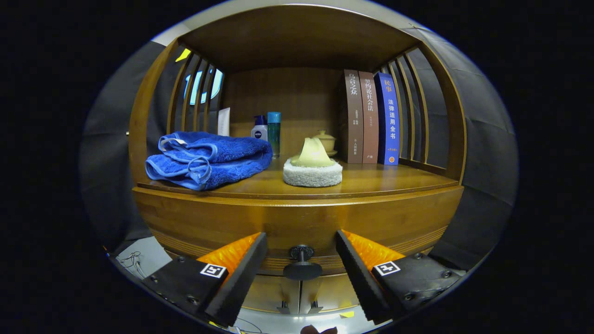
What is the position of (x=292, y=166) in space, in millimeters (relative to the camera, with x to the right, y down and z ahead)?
(-9, -9, 179)

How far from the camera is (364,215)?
5.06 inches

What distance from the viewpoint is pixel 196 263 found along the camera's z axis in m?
0.06

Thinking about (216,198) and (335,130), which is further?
(335,130)

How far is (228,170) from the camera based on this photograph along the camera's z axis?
168mm

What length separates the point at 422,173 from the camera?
0.22m

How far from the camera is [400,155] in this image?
12.65 inches

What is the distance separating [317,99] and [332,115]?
0.253ft

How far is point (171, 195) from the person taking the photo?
125 millimetres

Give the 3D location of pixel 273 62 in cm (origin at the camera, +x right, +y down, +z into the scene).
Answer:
(-8.8, -41.3, 36.1)

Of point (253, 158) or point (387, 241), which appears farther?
point (253, 158)

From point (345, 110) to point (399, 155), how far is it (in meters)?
0.19

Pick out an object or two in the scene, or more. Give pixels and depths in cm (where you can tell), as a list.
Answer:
- folded blue towel [209, 157]
- wooden countertop [371, 183]: 16.9 cm
- round sponge [312, 173]: 16.4 cm

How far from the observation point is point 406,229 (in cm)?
13.6

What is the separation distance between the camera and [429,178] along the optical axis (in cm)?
17.6

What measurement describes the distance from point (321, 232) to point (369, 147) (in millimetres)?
259

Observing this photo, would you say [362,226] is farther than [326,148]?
No

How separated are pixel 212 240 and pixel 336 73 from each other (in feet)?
1.97
